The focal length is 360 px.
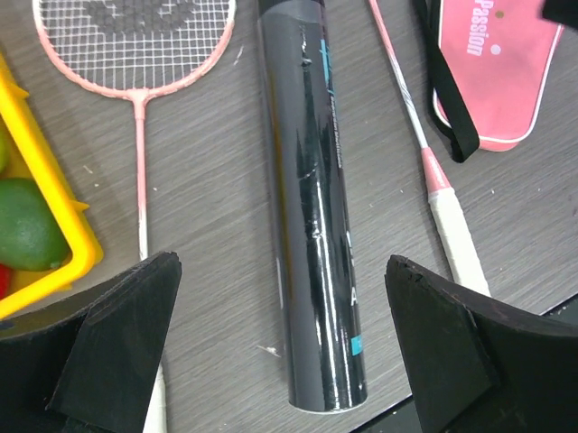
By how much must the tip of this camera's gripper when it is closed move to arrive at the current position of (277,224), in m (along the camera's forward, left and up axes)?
(0.151, 0.007, 0.013)

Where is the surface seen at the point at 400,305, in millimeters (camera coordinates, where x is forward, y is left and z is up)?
(130, -41, -32)

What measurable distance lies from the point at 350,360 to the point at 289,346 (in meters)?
0.050

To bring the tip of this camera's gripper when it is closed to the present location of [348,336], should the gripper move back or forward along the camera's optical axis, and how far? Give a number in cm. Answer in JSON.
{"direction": "forward", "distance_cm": 12.5}

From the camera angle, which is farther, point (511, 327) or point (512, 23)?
point (512, 23)

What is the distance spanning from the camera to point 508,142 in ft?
1.098

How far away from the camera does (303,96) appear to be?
0.956 feet

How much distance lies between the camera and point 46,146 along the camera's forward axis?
324mm

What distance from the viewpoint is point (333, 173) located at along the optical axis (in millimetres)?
291

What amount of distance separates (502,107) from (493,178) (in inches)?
2.71

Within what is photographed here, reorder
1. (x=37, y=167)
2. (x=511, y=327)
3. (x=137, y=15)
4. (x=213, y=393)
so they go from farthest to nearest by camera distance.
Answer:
(x=137, y=15) > (x=213, y=393) > (x=37, y=167) > (x=511, y=327)

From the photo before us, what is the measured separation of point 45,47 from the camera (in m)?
0.341

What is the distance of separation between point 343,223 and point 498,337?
22.2 centimetres

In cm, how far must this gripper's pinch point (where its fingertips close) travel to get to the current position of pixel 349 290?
14.7

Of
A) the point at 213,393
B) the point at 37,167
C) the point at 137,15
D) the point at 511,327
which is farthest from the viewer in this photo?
the point at 137,15

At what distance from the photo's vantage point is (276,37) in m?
0.301

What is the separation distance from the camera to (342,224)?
0.291 metres

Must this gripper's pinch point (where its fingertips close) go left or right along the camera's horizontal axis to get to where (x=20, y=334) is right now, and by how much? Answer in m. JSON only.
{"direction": "left", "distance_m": 0.048}

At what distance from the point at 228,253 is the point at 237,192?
0.059 m

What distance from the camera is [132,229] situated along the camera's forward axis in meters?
0.333

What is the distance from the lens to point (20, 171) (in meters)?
0.318

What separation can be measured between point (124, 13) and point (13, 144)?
0.167 m

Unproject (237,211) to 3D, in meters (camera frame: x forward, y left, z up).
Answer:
(0.340, 0.051, 0.007)

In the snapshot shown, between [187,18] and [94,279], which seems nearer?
[94,279]

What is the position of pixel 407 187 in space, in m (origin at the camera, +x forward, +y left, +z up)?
(0.352, -0.117, 0.031)

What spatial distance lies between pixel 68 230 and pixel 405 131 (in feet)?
1.038
